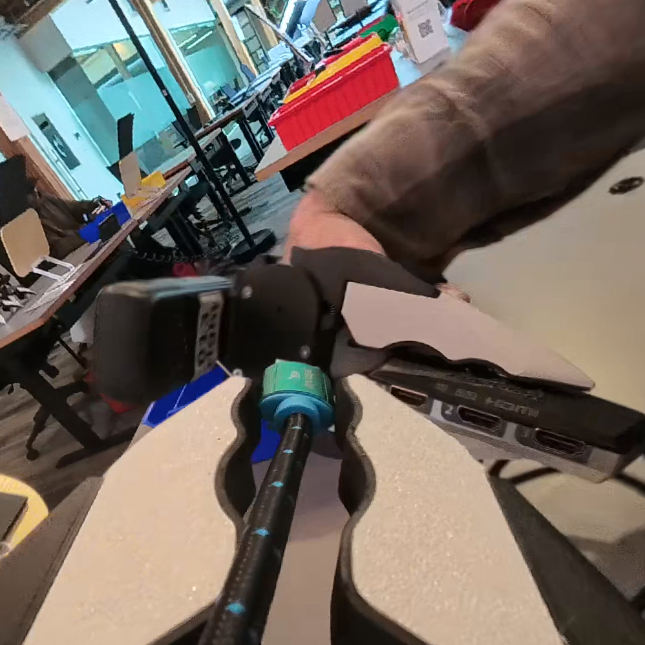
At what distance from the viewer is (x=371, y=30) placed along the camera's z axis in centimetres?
364.5

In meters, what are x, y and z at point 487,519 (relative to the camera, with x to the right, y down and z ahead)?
(0.026, 0.033, 0.081)

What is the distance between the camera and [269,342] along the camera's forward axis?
248mm

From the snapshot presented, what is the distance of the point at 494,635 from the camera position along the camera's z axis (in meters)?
0.061

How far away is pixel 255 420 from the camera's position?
4.79 inches

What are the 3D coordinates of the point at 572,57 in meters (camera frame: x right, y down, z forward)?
(0.121, -0.123, 0.296)

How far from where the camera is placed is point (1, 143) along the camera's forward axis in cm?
422.4

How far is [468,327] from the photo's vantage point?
20.6 centimetres

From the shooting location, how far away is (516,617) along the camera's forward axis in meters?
0.064

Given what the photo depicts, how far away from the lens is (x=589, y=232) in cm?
60.8

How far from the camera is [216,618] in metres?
0.061
